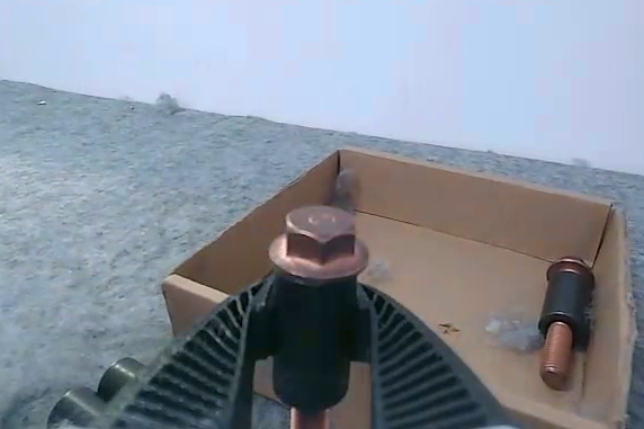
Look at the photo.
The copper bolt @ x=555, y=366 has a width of 1.1 centimeters.
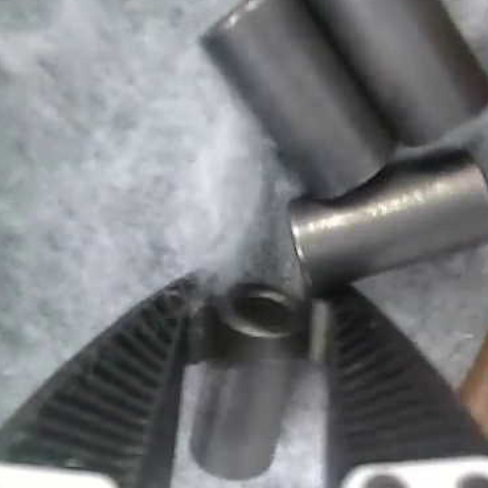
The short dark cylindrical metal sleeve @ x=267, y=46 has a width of 1.7 centimeters.
